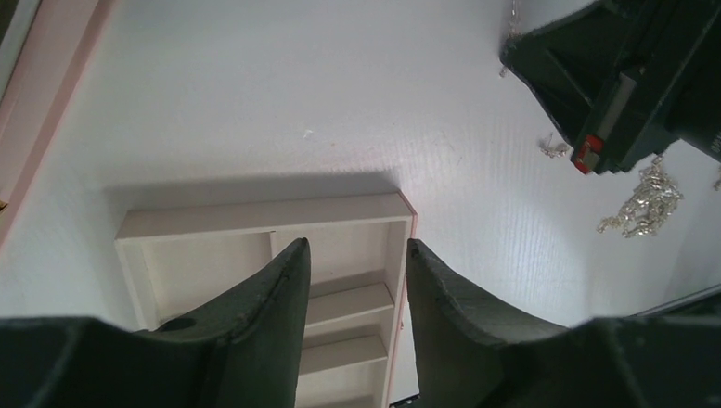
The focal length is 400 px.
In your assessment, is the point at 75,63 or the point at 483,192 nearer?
the point at 75,63

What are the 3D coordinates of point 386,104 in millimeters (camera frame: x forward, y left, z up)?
(233, -15, 59)

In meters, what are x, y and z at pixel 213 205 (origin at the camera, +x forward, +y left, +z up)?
(0.238, 0.087, -0.001)

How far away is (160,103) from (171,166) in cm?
3.5

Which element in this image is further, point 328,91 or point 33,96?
point 328,91

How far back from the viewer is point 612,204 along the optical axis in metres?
0.326

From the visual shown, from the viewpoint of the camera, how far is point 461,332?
2.67 inches

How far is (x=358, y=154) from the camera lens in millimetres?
245

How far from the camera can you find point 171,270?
0.248m

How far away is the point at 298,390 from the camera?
33.6 cm

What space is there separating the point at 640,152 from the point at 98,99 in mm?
246

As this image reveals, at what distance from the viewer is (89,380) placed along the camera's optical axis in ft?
0.115

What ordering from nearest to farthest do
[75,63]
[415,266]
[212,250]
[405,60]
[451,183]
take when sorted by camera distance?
1. [415,266]
2. [75,63]
3. [405,60]
4. [212,250]
5. [451,183]

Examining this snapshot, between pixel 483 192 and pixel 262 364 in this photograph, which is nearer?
pixel 262 364

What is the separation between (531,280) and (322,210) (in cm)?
21.2

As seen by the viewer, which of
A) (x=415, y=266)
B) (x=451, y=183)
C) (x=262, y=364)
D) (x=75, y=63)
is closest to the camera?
(x=262, y=364)

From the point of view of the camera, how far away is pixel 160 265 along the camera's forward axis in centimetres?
24.4

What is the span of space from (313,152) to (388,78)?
61 millimetres

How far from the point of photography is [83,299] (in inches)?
9.74

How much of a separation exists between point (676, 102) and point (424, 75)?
4.89 inches

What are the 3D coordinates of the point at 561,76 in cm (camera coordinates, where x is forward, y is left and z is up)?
(19.7, -10.0, 6.4)

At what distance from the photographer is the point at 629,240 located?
0.355 metres

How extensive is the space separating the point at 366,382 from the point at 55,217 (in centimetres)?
26.6
